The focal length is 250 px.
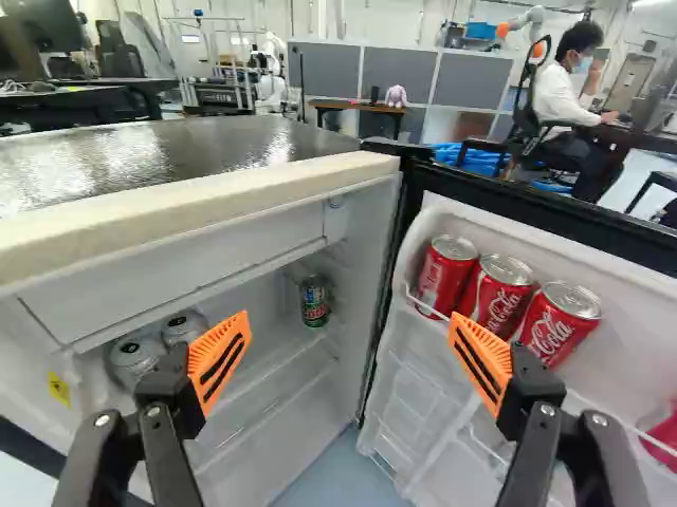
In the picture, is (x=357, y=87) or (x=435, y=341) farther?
(x=357, y=87)

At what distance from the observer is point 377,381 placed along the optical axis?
1.595 ft

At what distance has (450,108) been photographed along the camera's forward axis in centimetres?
312.5

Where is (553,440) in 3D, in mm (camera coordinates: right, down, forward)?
(77, 67, 92)

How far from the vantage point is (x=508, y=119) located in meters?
3.180

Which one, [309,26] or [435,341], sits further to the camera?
[309,26]

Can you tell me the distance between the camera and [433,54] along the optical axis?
109.84 inches

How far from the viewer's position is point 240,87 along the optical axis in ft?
15.236

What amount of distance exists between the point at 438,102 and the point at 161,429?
3.798 meters

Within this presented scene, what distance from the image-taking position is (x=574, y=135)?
5.458ft

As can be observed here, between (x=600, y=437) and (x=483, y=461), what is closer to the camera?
(x=600, y=437)

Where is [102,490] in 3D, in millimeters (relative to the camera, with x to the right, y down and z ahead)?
(-84, 77, 81)

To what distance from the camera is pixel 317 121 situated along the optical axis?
288.7 cm

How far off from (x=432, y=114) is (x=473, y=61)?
669 millimetres

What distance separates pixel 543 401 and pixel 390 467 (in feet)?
2.323

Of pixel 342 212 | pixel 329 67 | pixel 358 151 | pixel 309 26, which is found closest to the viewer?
pixel 358 151

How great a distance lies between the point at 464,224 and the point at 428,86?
345.8 centimetres

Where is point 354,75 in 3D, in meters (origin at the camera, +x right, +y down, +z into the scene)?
(0.070, -2.112, 2.818)

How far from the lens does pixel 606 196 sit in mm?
2653

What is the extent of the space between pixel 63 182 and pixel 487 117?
4.047 m

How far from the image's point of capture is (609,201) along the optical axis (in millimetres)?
2556

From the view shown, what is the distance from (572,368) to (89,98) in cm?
191.9

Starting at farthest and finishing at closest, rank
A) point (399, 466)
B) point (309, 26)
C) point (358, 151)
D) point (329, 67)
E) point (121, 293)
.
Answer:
point (309, 26) > point (329, 67) > point (399, 466) > point (358, 151) > point (121, 293)
